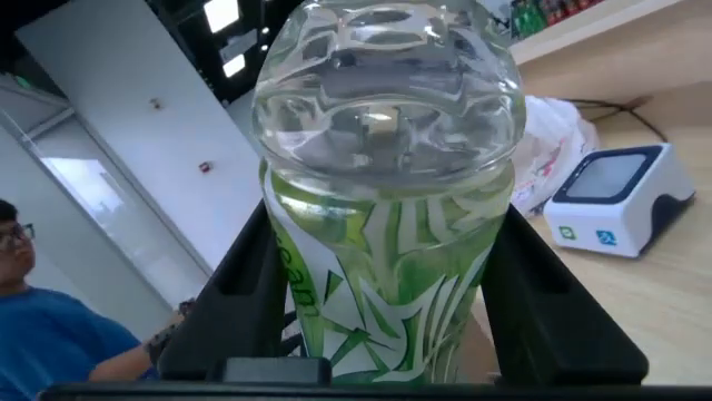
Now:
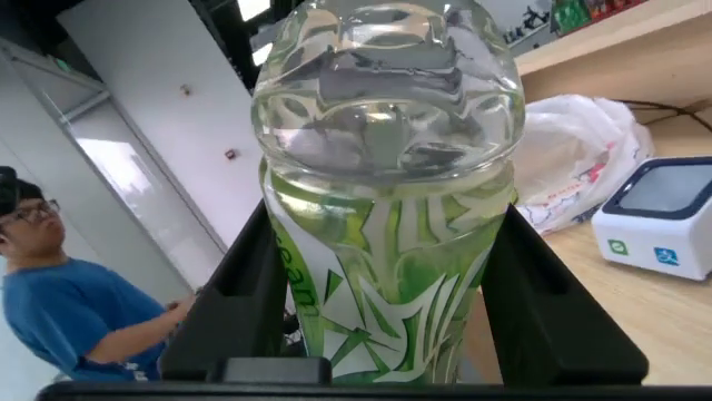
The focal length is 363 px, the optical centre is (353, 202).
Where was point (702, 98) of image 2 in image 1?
[639, 95]
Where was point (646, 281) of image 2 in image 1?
[592, 261]
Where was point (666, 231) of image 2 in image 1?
[605, 214]
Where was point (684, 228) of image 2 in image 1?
[619, 211]
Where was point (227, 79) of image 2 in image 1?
[198, 92]
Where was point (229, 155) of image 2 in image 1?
[203, 168]
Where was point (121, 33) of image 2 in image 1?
[85, 49]
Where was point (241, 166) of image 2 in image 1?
[216, 178]
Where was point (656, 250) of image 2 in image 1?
[598, 232]
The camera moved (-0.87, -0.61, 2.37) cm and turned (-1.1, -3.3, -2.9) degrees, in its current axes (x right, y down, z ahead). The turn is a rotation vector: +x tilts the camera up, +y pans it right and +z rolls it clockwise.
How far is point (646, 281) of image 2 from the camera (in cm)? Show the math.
Same point in image 1: (592, 261)
Lens distortion: small
Without the rotation = (592, 261) rotated by (1.1, 3.3, 2.9) degrees = (619, 269)
Disparity in x = 619 - 646 = -27 px
Pixels from centre = 619 - 353 = 266 px
Depth = (focal length * move right - pixels from centre * move ahead) / disparity = (363 * (-0.87) - 266 * 2.37) / (-27) = (-315.81 - 630.42) / (-27) = -946.23 / (-27) = 35.0 cm
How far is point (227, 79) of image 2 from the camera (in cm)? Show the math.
Same point in image 1: (198, 92)
Lens distortion: small
Without the rotation = (198, 92) rotated by (1.1, 3.3, 2.9) degrees = (227, 80)
Disparity in y = 80 - 79 = 1 px, too small to triangulate
Estimated depth ≈ 341.3 cm
